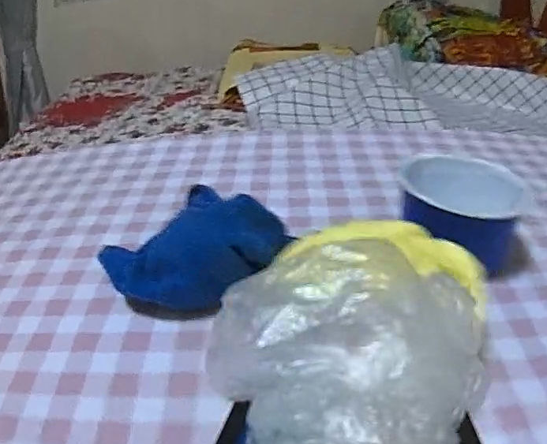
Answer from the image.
Q: Does the camera see point (60, 119) from a shorter distance than point (316, 31)?
A: Yes.
Q: does point (31, 327) exceed 300 mm in distance from the camera
A: No.
Q: Estimate the real-world distance between point (1, 360) and point (60, 119). I need it in millimeters. A rough figure will do.
A: 1446
Q: What's the distance to point (327, 161) from the camera position? I need it in millimeters. A rough figure will do.
A: 428
Q: Next: point (144, 94) or point (423, 107), which is closer to the camera?
A: point (423, 107)
Q: For this image, determine the depth of point (1, 360). I need it in millimeters. A rough figure will do.
A: 227
